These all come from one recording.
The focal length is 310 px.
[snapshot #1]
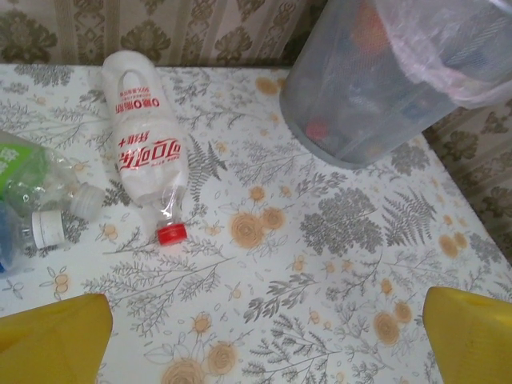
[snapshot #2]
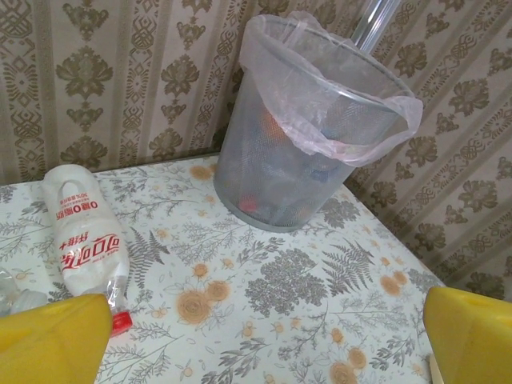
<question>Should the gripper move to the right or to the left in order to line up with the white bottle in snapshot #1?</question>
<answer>left</answer>
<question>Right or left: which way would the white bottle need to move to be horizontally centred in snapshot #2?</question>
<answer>right</answer>
